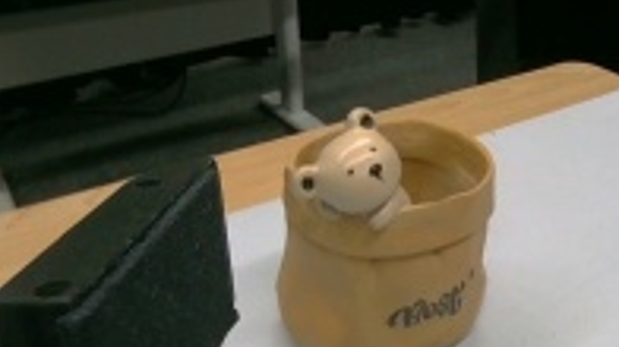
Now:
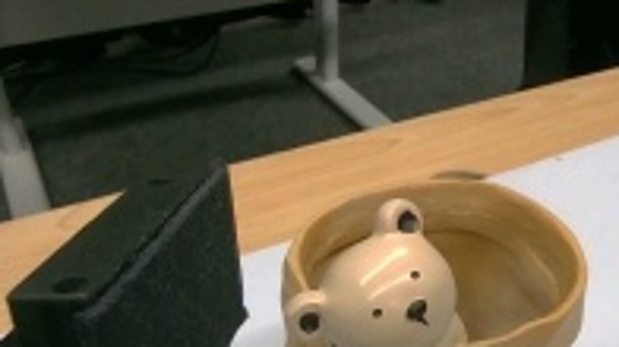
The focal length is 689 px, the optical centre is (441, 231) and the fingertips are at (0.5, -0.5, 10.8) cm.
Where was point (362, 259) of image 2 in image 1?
[339, 144]
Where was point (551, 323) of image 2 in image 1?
[470, 196]
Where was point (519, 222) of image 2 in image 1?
[448, 145]
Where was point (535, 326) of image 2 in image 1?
[458, 197]
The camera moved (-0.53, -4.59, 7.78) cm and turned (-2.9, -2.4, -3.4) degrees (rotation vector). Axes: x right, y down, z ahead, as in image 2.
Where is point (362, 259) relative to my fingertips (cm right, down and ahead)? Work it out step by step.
Same point in image 1: (339, 144)
Lens distortion: small
With the camera's turn undone = (339, 144) rotated by (2.9, 2.4, 3.4) degrees = (374, 104)
Shift in y = 104 - 259 = -155 px
Pixels from centre = 104 - 231 = -127 px
Depth = (focal length × move down - pixels from centre × move ahead) / shift = (689 × (-4.59) - (-127) × 7.78) / (-155) = (-3162.51 - (-988.06)) / (-155) = -2174.45 / (-155) = 14.0 cm
Right of the camera = (x - centre x) × depth / focal length = (362 - 441) × 14.0 / 689 = -1.6 cm
Down from the camera = (y - centre y) × depth / focal length = (259 - 231) × 14.0 / 689 = 0.6 cm
From the fingertips = (right, down, depth) - fingertips = (-1.6, 0.6, 14.0) - (0.5, -0.5, 10.8) = (-2.1, 1.1, 3.2) cm
Would closing now pinch that exact spot? no
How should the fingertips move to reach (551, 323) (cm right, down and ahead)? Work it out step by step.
Same point in image 1: (470, 196)
Lens distortion: small
With the camera's turn undone = (470, 196) rotated by (2.9, 2.4, 3.4) degrees = (502, 163)
Shift in y = 163 - 323 = -160 px
Pixels from centre = 163 - 231 = -68 px
Depth = (focal length × move down - pixels from centre × move ahead) / shift = (689 × (-4.59) - (-68) × 7.78) / (-160) = (-3162.51 - (-529.04)) / (-160) = -2633.47 / (-160) = 16.5 cm
Right of the camera = (x - centre x) × depth / focal length = (551 - 441) × 16.5 / 689 = 2.6 cm
Down from the camera = (y - centre y) × depth / focal length = (323 - 231) × 16.5 / 689 = 2.2 cm
From the fingertips = (right, down, depth) - fingertips = (2.6, 2.2, 16.5) - (0.5, -0.5, 10.8) = (2.1, 2.7, 5.7) cm
Would closing now pinch that exact spot? no
